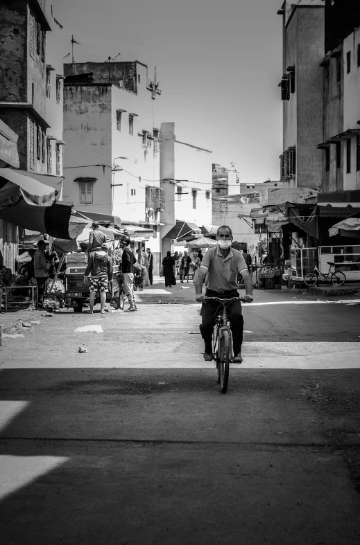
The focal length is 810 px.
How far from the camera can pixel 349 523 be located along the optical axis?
4.57 metres

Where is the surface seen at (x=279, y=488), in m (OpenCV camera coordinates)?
(0.65, 1.40, 5.22)

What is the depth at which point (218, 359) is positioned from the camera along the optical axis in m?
9.15

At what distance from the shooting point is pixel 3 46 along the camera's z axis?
2884 centimetres

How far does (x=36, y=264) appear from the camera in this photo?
22016mm

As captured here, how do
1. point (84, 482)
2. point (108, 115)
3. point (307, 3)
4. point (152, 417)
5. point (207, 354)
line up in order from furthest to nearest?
1. point (108, 115)
2. point (307, 3)
3. point (207, 354)
4. point (152, 417)
5. point (84, 482)

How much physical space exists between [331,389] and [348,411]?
4.11 ft

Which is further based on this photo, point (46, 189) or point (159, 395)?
point (46, 189)

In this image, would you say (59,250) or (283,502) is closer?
(283,502)

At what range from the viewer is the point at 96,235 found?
20672 millimetres

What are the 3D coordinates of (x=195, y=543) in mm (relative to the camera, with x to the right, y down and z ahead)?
(79, 1412, 4203)

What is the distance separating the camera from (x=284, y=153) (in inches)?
1898

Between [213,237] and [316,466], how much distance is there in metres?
70.6

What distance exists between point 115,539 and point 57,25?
35.5 m

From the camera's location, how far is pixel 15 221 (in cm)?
1964

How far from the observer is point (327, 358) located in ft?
39.2

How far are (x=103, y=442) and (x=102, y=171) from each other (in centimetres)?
5516

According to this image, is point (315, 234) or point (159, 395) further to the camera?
point (315, 234)

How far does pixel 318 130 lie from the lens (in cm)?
4481

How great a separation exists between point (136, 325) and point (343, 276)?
658 inches

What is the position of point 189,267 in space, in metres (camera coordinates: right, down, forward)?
(0.63, -0.32, 52.38)

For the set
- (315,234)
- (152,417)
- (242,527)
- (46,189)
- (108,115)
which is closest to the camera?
(242,527)

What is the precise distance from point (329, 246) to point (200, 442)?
1071 inches
